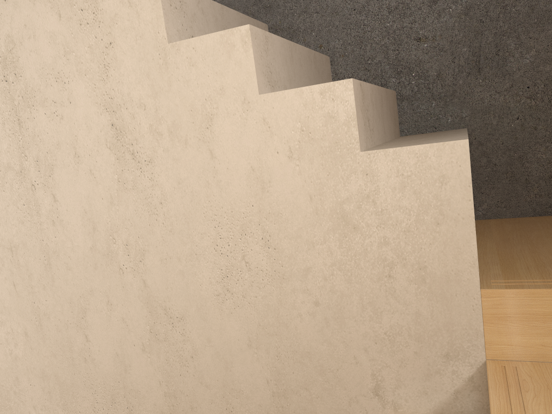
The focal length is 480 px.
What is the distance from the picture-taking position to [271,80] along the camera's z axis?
4.42 feet

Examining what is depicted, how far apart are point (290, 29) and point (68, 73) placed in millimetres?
940

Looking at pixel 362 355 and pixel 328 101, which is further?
pixel 362 355

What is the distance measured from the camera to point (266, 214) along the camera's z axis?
51.7 inches

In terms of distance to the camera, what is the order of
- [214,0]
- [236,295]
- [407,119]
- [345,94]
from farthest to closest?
[214,0], [407,119], [236,295], [345,94]

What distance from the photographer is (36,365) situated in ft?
5.79

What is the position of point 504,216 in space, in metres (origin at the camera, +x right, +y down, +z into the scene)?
(0.88, 0.04, 1.84)

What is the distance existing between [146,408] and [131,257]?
53 centimetres

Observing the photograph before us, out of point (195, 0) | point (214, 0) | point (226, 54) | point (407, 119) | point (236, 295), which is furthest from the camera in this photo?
point (214, 0)

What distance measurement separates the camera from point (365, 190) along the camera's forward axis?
1.20 m

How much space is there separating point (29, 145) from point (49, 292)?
0.51 meters

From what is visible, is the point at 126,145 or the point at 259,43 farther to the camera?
the point at 126,145

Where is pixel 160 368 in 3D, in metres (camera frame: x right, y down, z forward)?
(-0.38, 0.52, 1.55)

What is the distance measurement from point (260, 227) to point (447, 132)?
0.80m

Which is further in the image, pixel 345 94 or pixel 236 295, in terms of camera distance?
pixel 236 295

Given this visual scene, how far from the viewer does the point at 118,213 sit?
1498mm

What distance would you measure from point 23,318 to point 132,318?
493 millimetres

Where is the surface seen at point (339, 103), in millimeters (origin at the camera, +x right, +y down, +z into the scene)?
(157, -258, 1187)

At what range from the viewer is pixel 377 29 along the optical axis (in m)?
1.88

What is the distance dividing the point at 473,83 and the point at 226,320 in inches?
49.2

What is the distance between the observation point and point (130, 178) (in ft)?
4.78

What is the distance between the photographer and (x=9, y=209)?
167 centimetres

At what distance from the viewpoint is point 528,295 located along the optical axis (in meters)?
1.11
